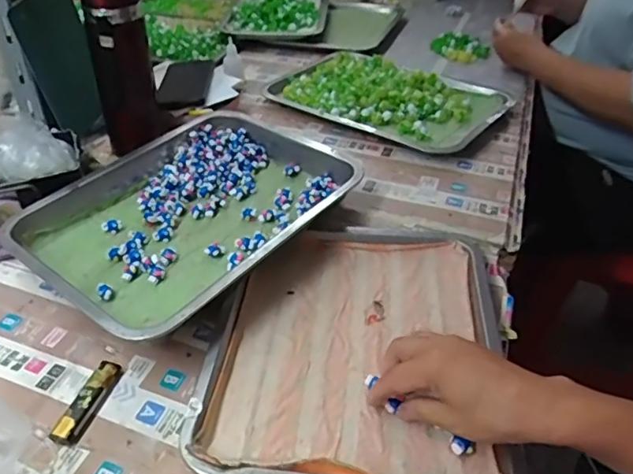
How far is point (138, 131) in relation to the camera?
2.321 ft

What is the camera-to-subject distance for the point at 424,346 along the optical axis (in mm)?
429

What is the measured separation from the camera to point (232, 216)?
0.64m

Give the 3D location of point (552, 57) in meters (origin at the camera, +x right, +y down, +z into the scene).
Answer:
(0.347, -0.265, 0.822)

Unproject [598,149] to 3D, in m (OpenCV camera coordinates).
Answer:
(0.437, -0.137, 0.872)

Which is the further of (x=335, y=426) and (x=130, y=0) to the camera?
(x=130, y=0)

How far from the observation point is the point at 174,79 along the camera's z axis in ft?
2.77

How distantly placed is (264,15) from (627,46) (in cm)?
59.8

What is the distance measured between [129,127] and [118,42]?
0.11 m

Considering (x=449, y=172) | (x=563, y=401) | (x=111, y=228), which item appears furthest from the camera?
(x=449, y=172)

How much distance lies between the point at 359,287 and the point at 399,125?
294 millimetres

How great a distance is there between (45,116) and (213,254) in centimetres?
28.5

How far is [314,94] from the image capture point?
2.738 feet

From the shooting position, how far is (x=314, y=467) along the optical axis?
408 millimetres

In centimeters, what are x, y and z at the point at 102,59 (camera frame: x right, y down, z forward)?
(-25.4, -21.0, 63.6)

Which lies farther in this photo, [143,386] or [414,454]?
[143,386]

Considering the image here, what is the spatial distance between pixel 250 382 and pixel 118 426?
0.377 feet

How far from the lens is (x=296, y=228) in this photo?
574 mm

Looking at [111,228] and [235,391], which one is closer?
[235,391]

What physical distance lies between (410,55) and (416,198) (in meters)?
0.42

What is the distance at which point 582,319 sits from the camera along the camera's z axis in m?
1.36

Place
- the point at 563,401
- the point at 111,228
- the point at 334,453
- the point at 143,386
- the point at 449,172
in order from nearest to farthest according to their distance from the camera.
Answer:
the point at 563,401, the point at 334,453, the point at 143,386, the point at 111,228, the point at 449,172

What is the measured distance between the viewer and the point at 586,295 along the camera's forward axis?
131.8cm
